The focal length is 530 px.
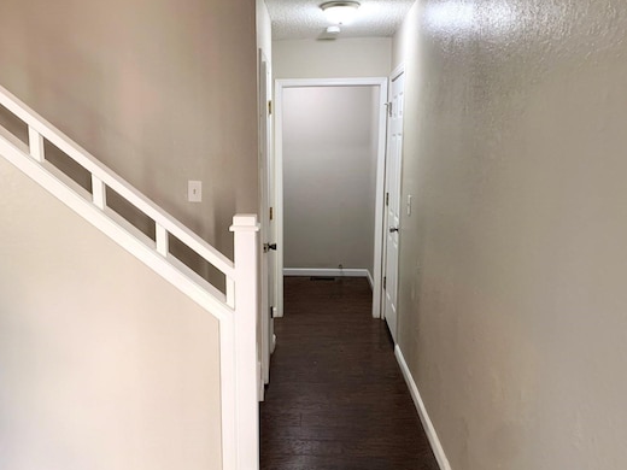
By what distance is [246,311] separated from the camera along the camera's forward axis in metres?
2.06

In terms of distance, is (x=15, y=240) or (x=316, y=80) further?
(x=316, y=80)

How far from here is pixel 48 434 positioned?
213 centimetres

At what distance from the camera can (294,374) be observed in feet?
11.2

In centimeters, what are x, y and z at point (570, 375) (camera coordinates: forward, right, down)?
(123, 58, 32)

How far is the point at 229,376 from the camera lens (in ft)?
6.89

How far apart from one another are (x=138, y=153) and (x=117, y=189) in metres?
0.94

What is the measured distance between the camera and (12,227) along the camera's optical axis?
6.58 ft

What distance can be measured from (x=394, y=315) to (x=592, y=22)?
295 centimetres

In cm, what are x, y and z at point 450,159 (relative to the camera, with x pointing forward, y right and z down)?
(237, 59, -33)

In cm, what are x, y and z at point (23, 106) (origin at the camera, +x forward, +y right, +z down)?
(197, -109, -48)

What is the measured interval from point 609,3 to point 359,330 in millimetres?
3397

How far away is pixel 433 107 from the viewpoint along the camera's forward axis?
107 inches

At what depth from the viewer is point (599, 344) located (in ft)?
3.64

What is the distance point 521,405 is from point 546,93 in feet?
2.77

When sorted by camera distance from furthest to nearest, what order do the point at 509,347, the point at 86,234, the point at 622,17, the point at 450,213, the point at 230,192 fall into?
1. the point at 230,192
2. the point at 450,213
3. the point at 86,234
4. the point at 509,347
5. the point at 622,17

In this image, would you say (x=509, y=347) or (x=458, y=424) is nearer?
(x=509, y=347)

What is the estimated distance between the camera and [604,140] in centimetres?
111

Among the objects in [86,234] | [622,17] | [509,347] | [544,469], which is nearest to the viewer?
[622,17]

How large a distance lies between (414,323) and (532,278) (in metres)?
1.77

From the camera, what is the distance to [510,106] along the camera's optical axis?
1.64 m

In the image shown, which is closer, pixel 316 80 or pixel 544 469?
pixel 544 469

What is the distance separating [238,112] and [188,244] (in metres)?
1.07
